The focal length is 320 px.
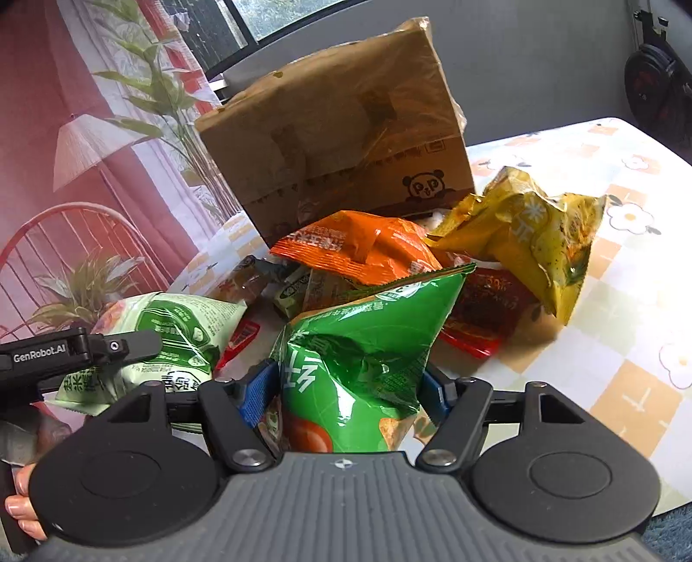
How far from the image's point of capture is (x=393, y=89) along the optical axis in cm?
26.7

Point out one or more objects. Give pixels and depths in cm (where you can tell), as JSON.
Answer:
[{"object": "yellow bag", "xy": [532, 233], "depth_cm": 19.8}, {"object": "brown cardboard box", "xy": [337, 138], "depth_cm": 31.8}, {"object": "orange bag", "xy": [363, 250]}, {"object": "red packet", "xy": [484, 307], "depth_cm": 23.3}, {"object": "dark green snack bag", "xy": [368, 341], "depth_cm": 11.3}]

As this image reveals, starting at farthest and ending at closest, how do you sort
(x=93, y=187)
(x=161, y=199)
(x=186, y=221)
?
(x=186, y=221)
(x=161, y=199)
(x=93, y=187)

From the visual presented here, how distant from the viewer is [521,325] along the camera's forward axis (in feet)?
0.702

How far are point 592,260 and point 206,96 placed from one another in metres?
1.005

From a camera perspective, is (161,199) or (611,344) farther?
(161,199)

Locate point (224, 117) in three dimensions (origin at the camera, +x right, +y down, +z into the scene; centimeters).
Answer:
(-14.1, -19.9, 32.7)

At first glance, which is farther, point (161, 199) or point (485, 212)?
point (161, 199)

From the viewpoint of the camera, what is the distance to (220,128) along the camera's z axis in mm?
339

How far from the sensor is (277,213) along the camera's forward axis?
1.356 ft

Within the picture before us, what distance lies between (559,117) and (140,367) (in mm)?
1896

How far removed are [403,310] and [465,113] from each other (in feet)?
5.299

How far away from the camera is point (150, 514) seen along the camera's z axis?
0.035 meters

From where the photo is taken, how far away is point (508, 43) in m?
1.057

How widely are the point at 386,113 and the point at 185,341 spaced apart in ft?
0.894

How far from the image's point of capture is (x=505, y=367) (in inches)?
7.73

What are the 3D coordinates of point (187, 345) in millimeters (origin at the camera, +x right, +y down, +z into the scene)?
(-111, 43, 210)

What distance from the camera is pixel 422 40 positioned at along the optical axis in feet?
0.744
